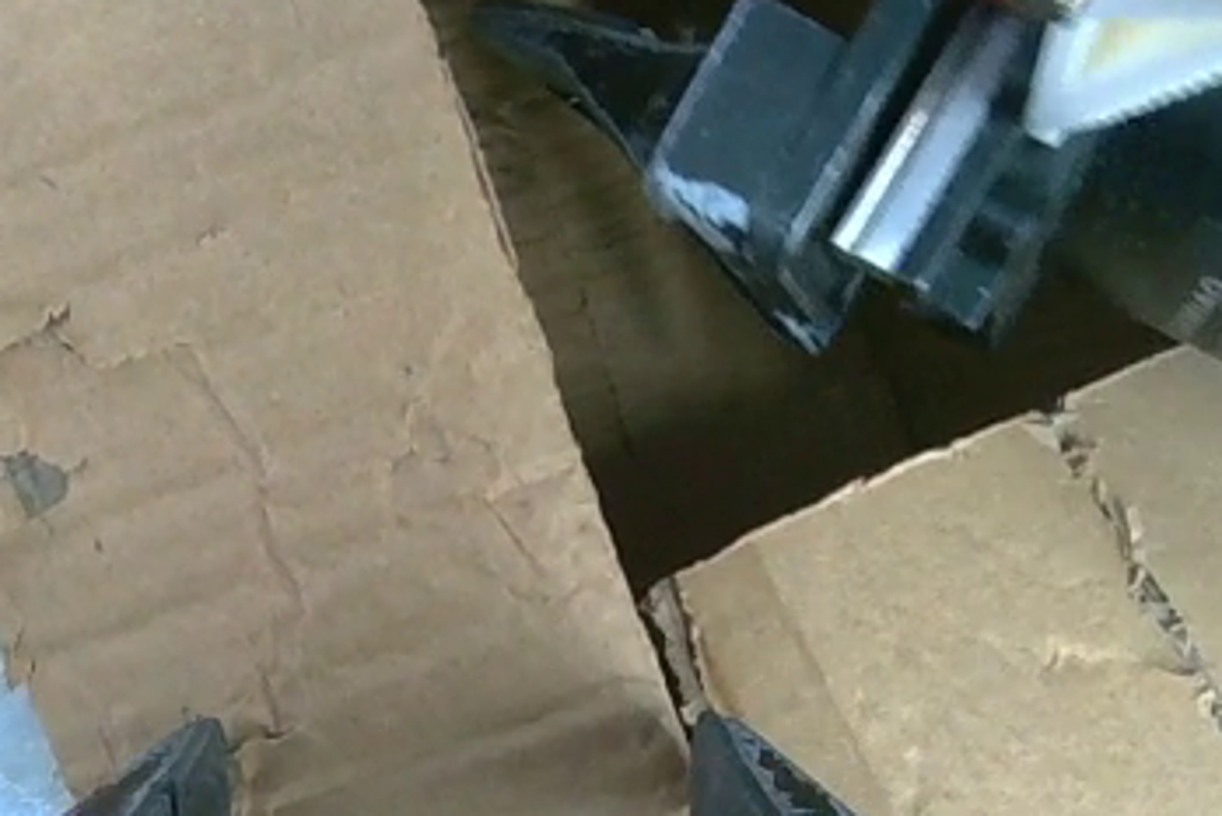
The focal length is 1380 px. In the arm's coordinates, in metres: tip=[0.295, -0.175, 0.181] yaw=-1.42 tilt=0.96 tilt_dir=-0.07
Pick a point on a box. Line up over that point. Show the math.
Box: at (327, 393)
Going straight down, the gripper lands at: (449, 759)
Error right in the picture ≈ -0.014 m
Error up in the picture ≈ 0.041 m
Picture right, in the arm's axes = (cos(yaw), sin(yaw)) = (cos(-1.42), sin(-1.42)) = (0.150, -0.989)
Picture up, in the arm's axes = (-sin(yaw), cos(yaw)) = (0.989, 0.150)
Move = error right × picture right + error up × picture up = -0.014 × (0.150, -0.989) + 0.041 × (0.989, 0.150) = (0.038, 0.020) m
New position = tip + move = (0.295, -0.175) + (0.038, 0.020) = (0.333, -0.155) m
Length of the move = √(0.038² + 0.020²) = 0.043 m
Lined up already (within 0.02 m)? 0.043 ≥ 0.02, so no
